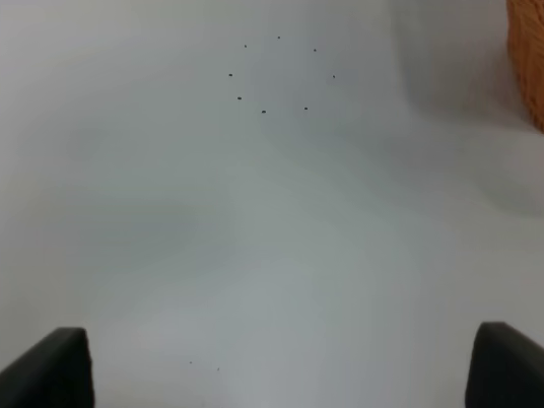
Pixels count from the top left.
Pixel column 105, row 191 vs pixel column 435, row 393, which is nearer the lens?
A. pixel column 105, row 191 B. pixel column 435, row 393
B.

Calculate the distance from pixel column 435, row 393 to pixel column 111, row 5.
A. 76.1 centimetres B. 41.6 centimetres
B.

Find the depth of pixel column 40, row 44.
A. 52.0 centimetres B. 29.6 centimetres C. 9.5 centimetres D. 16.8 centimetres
A.

